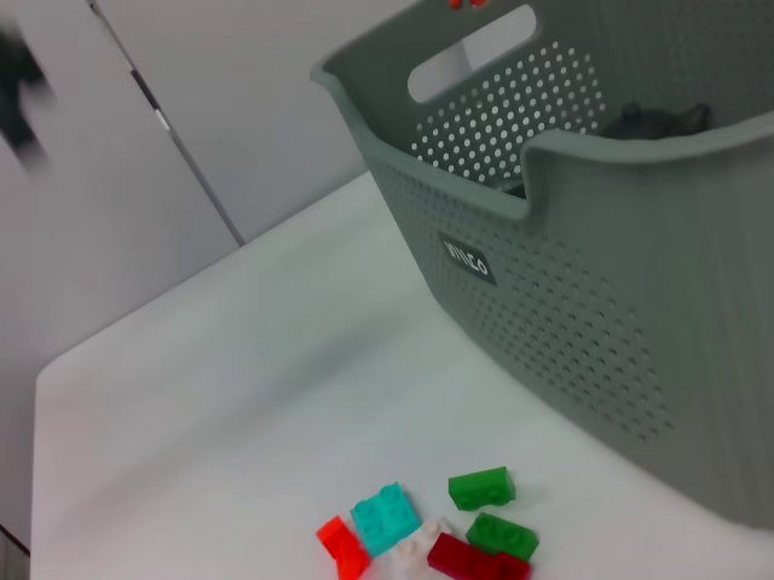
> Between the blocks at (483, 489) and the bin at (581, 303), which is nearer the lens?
The bin
